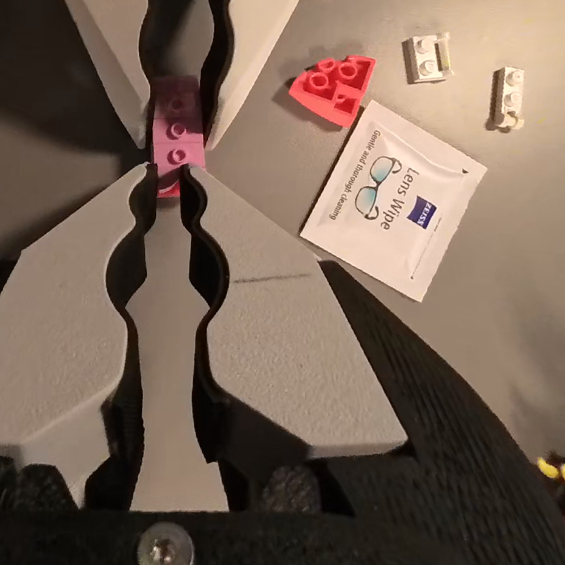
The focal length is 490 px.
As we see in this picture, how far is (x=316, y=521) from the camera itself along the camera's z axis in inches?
2.32

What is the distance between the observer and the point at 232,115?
0.15 m

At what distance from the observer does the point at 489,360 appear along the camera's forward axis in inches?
8.09

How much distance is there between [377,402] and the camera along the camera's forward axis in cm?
7.8

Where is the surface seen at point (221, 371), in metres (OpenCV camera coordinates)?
(-0.010, 0.013, 0.077)

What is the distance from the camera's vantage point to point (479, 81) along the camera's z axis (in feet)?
0.65

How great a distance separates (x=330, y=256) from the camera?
7.25 inches

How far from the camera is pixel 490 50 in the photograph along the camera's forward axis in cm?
19.7

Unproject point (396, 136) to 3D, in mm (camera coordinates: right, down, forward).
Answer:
(39, -54, 184)

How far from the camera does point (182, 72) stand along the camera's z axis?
159mm

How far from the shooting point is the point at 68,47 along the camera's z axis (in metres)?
0.14
